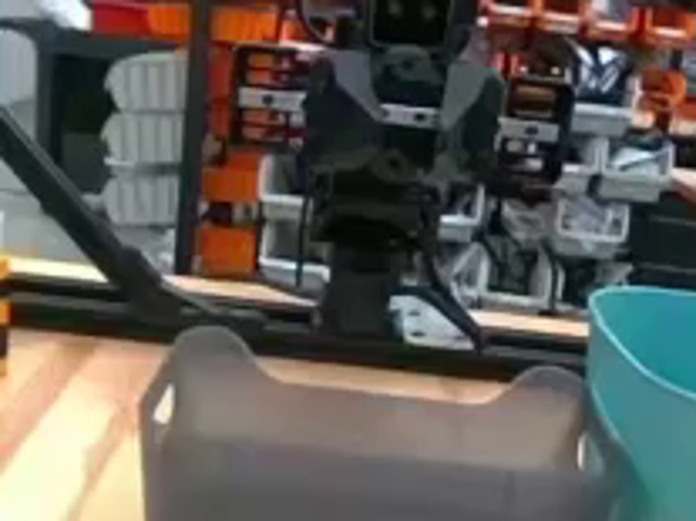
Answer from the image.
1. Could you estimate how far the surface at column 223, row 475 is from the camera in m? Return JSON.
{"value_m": 0.40}
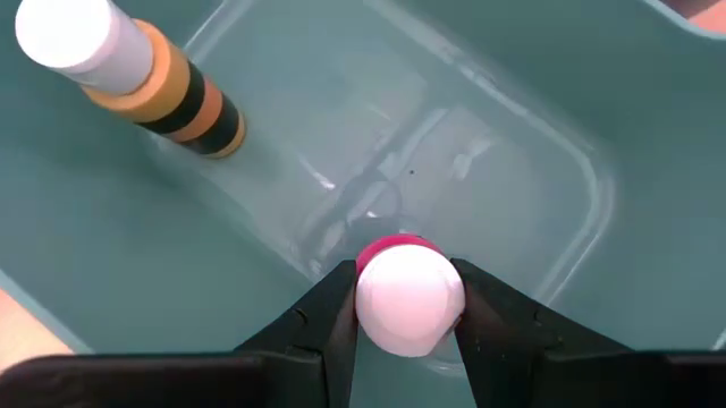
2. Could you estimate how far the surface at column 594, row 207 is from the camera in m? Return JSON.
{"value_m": 0.20}
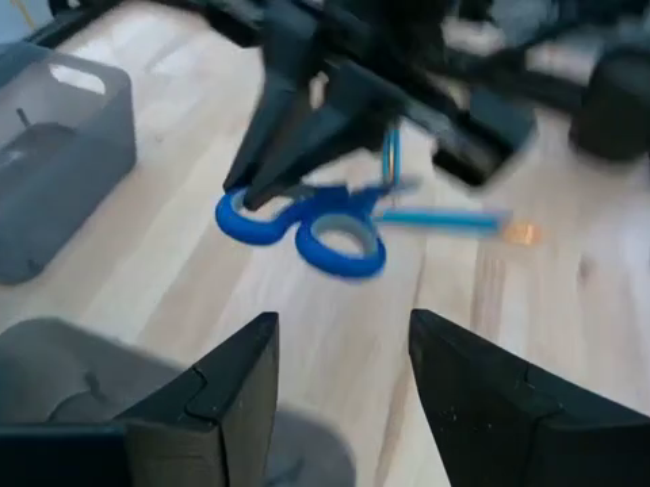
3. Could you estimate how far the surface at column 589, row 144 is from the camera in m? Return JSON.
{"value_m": 0.50}
